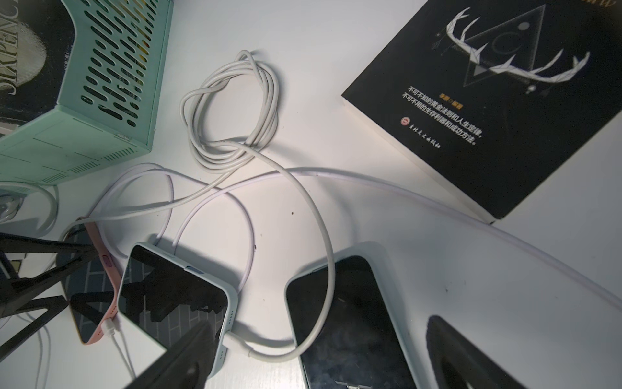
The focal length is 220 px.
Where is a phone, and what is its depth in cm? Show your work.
Position in the image: (171, 296)
Edges: (158, 342), (197, 268)
Apparent size = √((197 − 158)² + (342 − 268)²) = 84 px
True size ≈ 7.4 cm
Distance = focal length × true size ÷ apparent size = 220 × 7.4 ÷ 84 = 19.4 cm
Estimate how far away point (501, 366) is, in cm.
12.6
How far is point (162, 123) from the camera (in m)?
0.302
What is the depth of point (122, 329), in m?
0.238
